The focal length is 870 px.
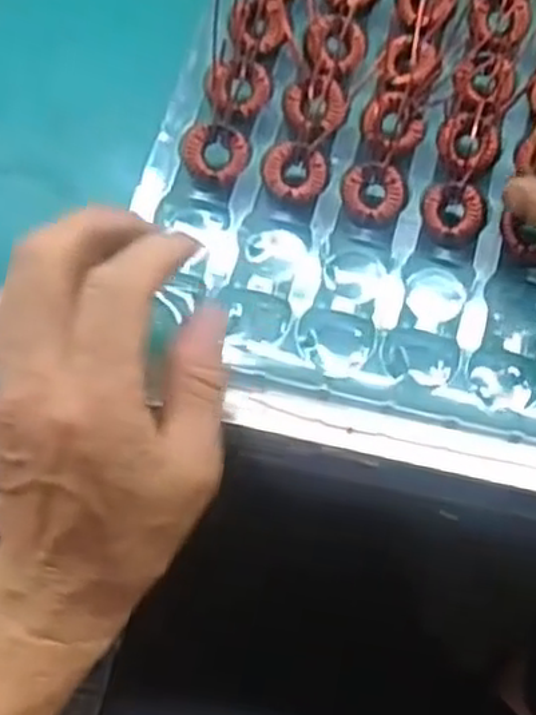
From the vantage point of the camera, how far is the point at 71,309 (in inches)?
11.16

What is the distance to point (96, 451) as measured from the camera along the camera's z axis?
27.4 cm

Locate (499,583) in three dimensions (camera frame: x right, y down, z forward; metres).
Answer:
(0.222, 0.217, 0.800)

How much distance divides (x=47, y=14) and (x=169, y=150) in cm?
10.5

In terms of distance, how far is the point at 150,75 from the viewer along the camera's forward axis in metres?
0.406

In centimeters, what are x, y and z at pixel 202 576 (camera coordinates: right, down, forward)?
(-5.7, 20.4, 81.4)

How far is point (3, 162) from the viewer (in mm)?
396

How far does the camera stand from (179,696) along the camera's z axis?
0.786 m

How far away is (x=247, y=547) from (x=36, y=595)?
0.544 meters

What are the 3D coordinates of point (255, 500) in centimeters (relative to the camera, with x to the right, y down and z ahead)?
(-0.8, 13.8, 83.6)

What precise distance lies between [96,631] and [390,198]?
0.200 meters

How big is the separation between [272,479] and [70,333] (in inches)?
22.54

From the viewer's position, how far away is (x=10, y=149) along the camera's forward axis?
39.9 centimetres

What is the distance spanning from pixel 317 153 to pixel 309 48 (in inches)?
2.22

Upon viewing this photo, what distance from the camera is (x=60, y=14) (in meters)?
0.423

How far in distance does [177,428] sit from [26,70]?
208 millimetres

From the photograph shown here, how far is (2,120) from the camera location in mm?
403

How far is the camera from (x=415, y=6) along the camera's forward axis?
39.5cm
